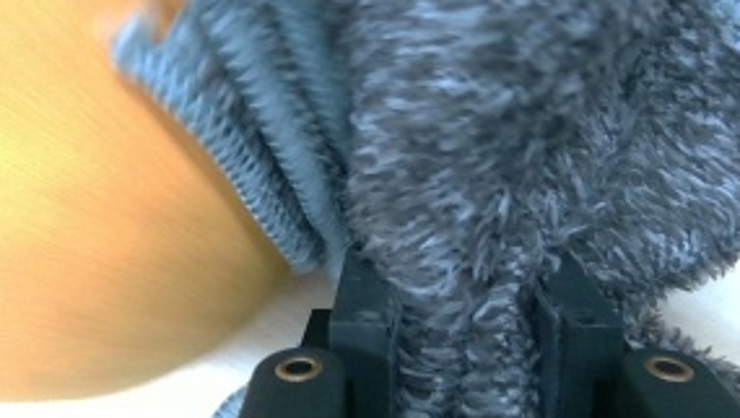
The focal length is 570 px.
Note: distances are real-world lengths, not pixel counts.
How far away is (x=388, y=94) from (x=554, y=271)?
0.04 metres

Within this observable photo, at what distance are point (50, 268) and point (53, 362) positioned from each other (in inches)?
0.89

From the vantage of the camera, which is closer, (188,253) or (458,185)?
(458,185)

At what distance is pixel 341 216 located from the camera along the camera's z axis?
3.64 inches

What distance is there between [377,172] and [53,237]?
5.7 cm

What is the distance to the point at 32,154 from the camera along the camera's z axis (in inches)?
3.54

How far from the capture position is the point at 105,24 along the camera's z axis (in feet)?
0.25

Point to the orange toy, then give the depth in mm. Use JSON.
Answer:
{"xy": [22, 190], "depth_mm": 91}

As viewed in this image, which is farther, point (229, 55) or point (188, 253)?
point (188, 253)

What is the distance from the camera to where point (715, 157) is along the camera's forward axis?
9.0cm

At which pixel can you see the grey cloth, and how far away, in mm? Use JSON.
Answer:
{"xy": [530, 125], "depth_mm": 76}

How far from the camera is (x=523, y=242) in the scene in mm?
83

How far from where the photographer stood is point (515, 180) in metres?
0.08

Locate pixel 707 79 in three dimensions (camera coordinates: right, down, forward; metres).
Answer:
(0.055, -0.021, 0.089)

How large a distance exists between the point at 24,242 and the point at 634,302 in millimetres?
104

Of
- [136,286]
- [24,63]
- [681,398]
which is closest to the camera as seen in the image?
[681,398]

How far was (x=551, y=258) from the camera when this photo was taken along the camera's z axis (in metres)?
0.09

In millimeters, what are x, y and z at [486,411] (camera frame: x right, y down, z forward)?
(17, 29, 77)

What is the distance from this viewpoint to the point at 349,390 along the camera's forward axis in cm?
7.1
